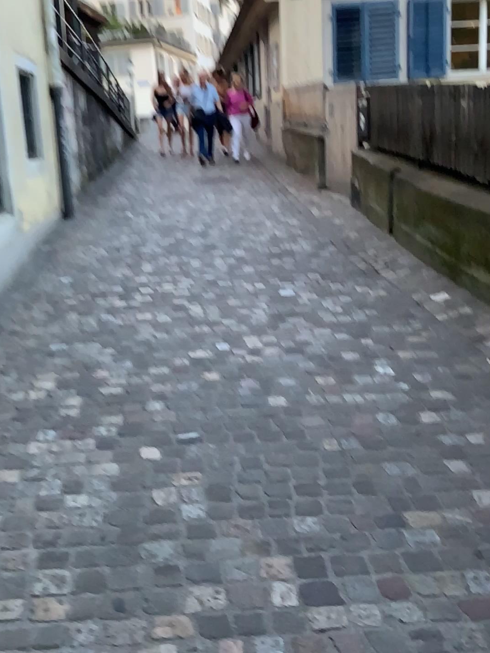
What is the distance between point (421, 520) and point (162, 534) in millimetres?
832

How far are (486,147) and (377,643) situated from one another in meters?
3.38

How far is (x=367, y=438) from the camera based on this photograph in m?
2.94

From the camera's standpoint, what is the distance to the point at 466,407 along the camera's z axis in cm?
320

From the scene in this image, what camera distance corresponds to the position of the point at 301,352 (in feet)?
12.7

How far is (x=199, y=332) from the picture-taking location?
4183mm

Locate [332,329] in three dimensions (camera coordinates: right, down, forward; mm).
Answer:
(510, 13, 4246)

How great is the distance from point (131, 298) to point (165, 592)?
302 centimetres

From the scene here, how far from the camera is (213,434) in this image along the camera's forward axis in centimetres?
296

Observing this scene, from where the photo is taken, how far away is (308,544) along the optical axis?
2.27 metres

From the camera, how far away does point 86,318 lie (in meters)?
4.46

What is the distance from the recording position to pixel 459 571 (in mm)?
2155

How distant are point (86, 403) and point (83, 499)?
0.80 m

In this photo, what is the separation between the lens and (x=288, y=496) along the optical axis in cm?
253

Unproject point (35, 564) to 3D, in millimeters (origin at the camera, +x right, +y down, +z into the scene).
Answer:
(-618, 700, 2174)

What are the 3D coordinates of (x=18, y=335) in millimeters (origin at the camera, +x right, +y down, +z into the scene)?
(-1311, 54, 4175)
